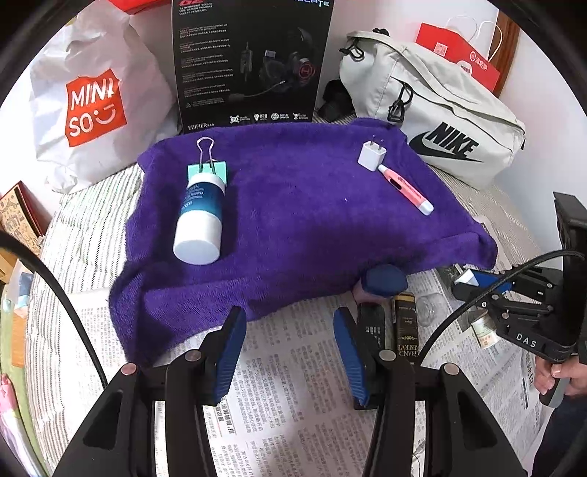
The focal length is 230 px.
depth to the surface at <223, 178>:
217 millimeters
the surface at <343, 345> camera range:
98 millimeters
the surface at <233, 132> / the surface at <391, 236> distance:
213 millimeters
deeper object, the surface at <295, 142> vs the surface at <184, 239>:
the surface at <295, 142>
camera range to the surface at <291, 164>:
251 millimeters
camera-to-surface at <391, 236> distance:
205 millimeters
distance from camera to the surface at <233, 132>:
234 millimeters
